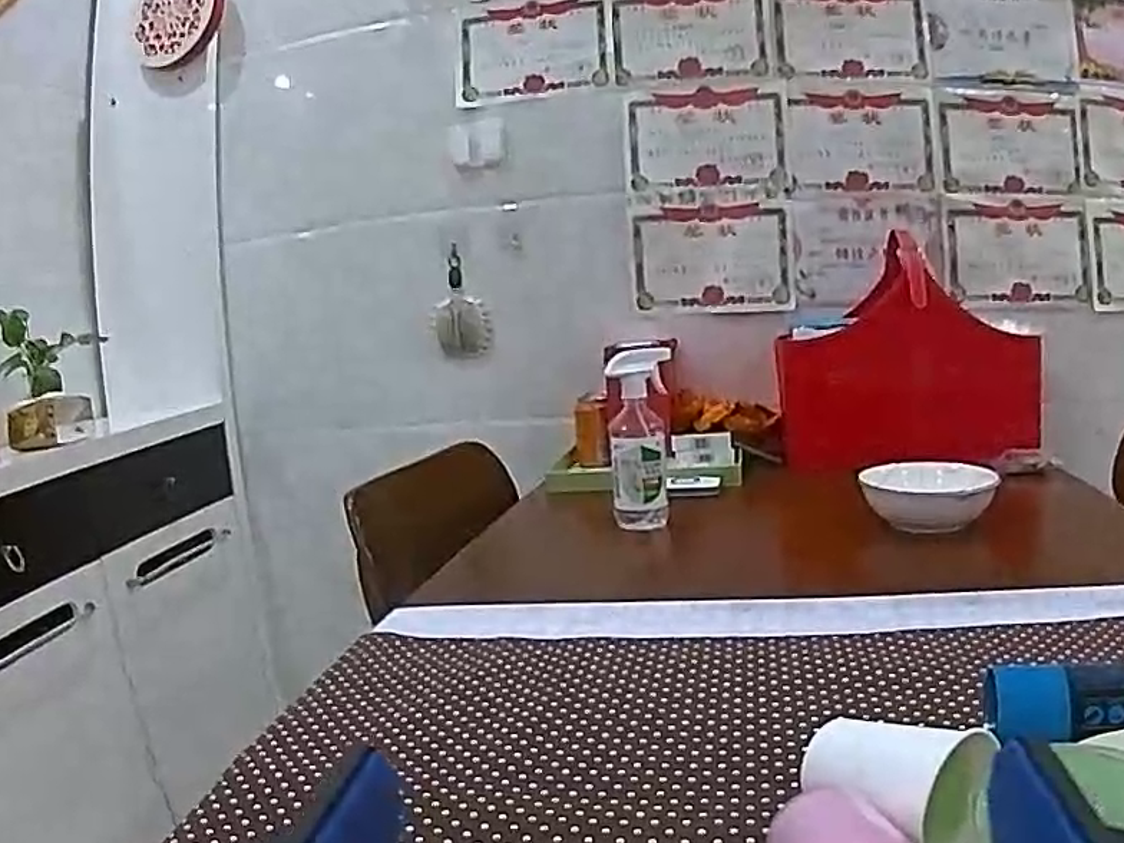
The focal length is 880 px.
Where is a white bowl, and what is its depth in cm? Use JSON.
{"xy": [925, 499], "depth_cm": 95.5}
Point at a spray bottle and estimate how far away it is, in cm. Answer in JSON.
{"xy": [638, 435], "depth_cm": 105.7}
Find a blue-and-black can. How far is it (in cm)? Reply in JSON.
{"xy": [1028, 700], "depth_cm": 45.3}
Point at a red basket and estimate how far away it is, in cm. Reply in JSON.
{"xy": [909, 377], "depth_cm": 130.9}
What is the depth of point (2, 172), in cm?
121.5
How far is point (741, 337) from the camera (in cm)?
151.1
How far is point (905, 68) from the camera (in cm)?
137.0
